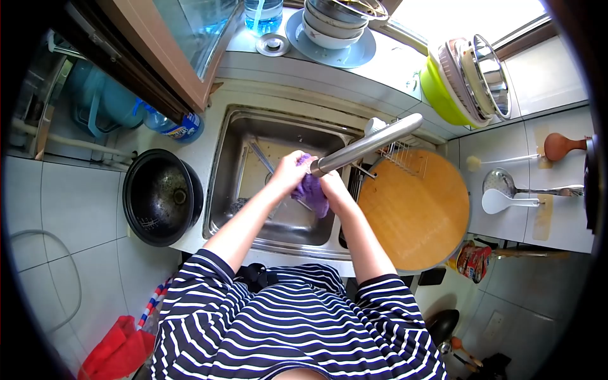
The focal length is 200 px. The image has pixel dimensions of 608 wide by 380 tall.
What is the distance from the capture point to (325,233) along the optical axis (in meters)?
0.614

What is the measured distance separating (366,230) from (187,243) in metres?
0.506

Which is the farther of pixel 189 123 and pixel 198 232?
pixel 198 232

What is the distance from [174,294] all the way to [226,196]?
52.1 centimetres

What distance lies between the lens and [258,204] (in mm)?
353

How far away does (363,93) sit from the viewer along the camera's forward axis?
0.472 metres

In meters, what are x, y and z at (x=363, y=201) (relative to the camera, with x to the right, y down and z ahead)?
(0.211, 0.054, 0.617)

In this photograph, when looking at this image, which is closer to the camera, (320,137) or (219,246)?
(219,246)

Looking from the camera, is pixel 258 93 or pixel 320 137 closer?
pixel 258 93

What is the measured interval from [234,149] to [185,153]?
0.205m

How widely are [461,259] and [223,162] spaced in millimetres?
972

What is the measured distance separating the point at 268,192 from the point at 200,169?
0.934 ft

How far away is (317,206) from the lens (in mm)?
500

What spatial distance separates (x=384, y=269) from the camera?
0.316 meters

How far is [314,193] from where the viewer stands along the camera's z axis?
447 millimetres

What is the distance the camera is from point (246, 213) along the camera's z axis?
33.8 cm

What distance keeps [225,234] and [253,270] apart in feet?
0.680

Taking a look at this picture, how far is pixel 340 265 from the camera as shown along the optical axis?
0.566 m

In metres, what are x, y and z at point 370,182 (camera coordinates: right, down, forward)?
(0.231, -0.007, 0.608)

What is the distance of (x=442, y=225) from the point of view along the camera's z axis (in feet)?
1.554

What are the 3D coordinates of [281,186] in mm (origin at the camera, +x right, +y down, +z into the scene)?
(-35, 2, 375)

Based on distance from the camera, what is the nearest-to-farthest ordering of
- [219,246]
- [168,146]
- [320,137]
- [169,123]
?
[219,246], [169,123], [168,146], [320,137]

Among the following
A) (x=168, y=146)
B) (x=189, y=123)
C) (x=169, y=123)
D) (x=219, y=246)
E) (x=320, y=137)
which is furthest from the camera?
(x=320, y=137)
